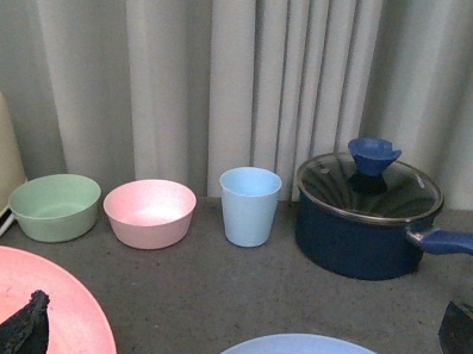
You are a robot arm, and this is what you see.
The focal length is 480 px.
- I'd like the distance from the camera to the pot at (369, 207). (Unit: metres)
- ~0.520 metres
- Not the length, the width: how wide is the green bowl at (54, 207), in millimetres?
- ~110 millimetres
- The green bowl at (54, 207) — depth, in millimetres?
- ~657 millimetres
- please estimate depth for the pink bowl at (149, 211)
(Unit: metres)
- ~0.646 metres
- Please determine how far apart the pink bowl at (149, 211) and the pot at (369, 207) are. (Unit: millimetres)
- ~285 millimetres
